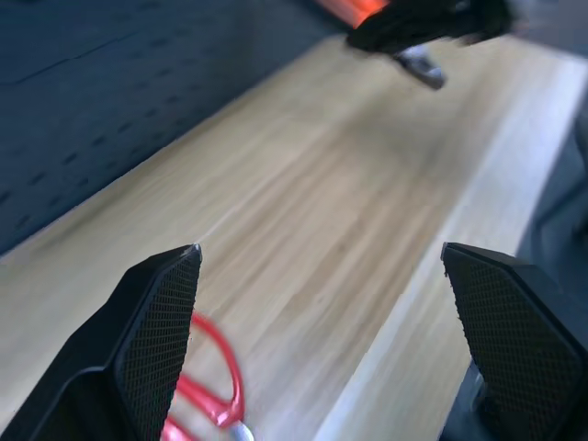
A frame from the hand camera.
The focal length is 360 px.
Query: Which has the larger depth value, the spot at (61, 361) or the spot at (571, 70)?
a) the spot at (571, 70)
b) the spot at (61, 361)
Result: a
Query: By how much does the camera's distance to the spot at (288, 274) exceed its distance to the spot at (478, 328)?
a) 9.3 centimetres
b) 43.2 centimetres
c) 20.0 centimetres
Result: c
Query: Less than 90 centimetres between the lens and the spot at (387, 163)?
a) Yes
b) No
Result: a
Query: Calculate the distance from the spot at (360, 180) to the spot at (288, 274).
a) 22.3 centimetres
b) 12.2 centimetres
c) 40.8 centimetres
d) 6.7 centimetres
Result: b
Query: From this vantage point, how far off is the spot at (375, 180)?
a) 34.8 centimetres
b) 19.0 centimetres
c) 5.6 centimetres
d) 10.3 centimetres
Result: a
